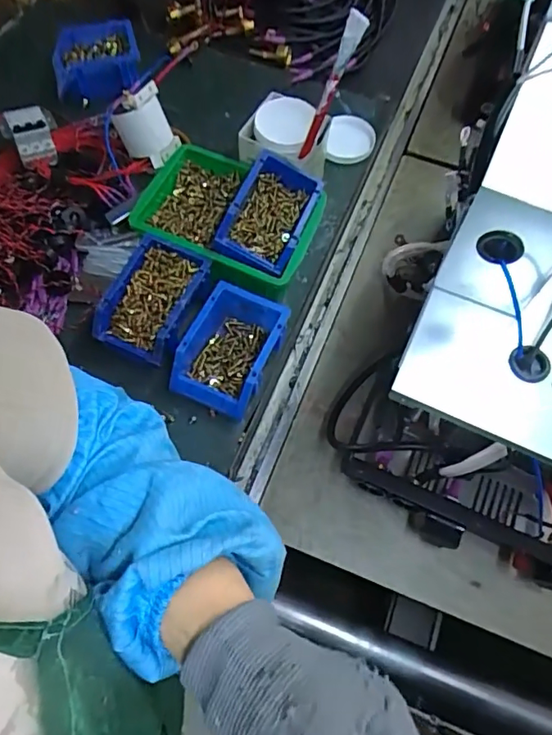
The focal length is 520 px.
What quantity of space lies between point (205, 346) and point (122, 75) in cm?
49.6

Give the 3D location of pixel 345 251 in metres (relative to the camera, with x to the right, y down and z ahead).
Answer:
(0.113, -0.189, 0.841)

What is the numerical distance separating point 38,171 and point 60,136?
83mm

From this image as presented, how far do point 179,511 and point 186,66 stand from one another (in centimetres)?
88.4

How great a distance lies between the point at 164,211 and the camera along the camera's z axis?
77.3 centimetres

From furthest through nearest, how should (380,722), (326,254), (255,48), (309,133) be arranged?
(255,48), (326,254), (309,133), (380,722)

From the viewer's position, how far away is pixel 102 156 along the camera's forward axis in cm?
86.3

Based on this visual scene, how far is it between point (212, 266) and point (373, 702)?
576 millimetres

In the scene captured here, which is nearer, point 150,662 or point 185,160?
point 150,662

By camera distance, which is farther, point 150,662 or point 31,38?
point 31,38

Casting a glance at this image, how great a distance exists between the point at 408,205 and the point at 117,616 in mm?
803

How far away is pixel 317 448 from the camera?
0.698 metres

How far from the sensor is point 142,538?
0.895 ft

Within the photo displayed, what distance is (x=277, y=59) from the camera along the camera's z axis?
1021mm

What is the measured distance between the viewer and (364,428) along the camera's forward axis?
27.88 inches

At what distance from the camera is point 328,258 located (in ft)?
2.736

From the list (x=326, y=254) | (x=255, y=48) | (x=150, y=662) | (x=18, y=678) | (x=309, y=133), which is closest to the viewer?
(x=18, y=678)

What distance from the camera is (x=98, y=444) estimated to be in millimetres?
321

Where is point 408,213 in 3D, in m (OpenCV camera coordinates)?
(0.225, -0.263, 0.877)

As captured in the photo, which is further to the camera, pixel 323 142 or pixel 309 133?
pixel 323 142

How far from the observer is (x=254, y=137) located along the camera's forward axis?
2.502ft

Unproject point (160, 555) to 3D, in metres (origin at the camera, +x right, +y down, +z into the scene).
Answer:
(-0.059, 0.096, 0.264)

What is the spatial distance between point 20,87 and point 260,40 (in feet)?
1.797
